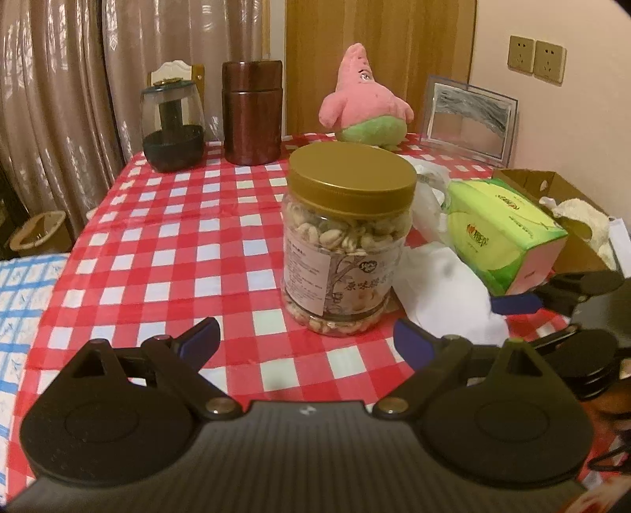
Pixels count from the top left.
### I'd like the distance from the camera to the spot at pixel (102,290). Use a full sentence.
The range from the camera to the spot at pixel (102,290) is 28.2 centimeters.

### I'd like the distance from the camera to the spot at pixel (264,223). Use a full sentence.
The range from the camera to the spot at pixel (264,223) is 37.4 centimeters.

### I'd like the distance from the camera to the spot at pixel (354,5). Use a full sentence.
The range from the camera to the spot at pixel (354,5) is 46.5 centimeters.

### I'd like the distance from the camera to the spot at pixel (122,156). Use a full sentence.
The range from the camera to the spot at pixel (122,156) is 135.0 centimeters.

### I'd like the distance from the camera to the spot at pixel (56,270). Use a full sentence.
The range from the camera to the spot at pixel (56,270) is 68.4 centimeters.

